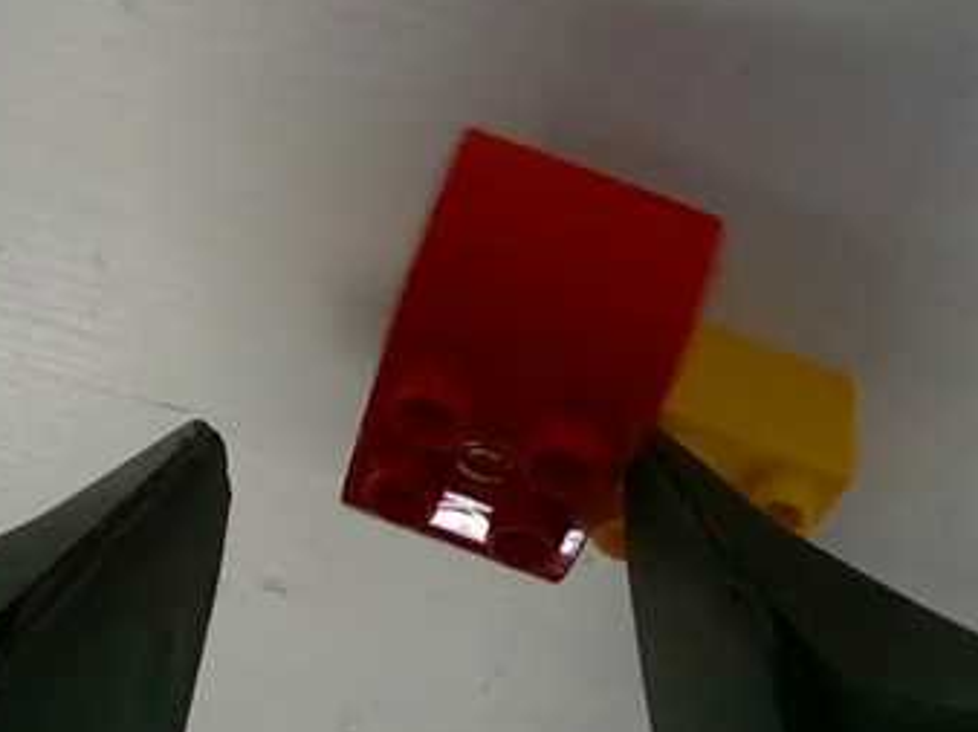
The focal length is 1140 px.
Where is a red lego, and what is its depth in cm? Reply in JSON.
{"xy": [559, 279], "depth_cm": 12.3}
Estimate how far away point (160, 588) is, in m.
0.116
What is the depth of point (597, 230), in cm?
12.4
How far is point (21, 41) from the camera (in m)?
0.161
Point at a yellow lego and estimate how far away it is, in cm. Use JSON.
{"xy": [765, 415], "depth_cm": 15.5}
